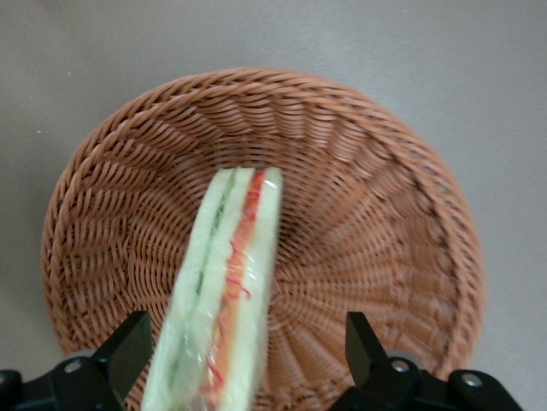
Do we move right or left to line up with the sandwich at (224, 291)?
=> left
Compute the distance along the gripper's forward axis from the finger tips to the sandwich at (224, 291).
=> 1.4 centimetres
